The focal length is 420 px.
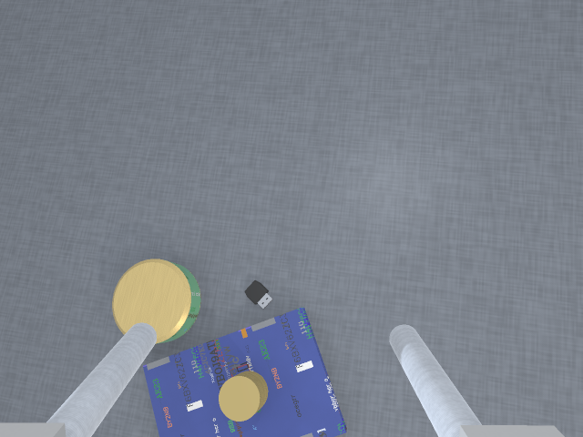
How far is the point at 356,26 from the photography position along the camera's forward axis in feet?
1.596

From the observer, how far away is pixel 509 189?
41.8 cm

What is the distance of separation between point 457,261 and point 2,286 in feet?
1.669

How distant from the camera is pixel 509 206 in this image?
16.32 inches

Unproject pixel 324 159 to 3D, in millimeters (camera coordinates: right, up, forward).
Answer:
(37, 65, 456)

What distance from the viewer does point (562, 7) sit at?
1.482 ft

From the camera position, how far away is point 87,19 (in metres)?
0.553

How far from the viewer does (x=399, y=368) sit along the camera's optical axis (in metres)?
0.398

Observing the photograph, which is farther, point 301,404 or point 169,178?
point 169,178

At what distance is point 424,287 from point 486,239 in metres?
0.078

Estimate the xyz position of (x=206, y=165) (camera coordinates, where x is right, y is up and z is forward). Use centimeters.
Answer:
(-9.8, 6.1, 47.7)

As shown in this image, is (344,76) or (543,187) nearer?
(543,187)

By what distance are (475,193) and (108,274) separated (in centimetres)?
40.4

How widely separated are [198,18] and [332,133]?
0.236 meters

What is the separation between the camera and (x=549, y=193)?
411 mm

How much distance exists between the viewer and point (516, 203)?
414mm

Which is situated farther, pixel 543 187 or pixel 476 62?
pixel 476 62
